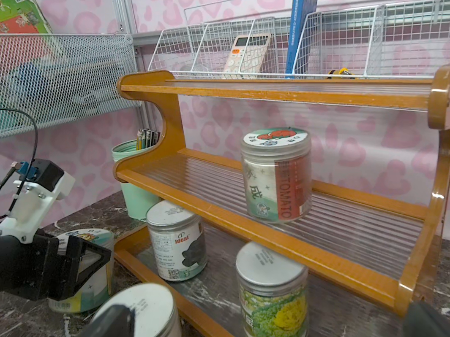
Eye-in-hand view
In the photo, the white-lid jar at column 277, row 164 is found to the right of the gripper.
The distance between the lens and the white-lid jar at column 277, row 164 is 30.3 cm.
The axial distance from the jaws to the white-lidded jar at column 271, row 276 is 16.0 cm.
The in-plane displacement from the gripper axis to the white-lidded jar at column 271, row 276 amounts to 0.6 cm right and 15.7 cm down.
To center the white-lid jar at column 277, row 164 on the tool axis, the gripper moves 1.1 cm right and 5.2 cm down.
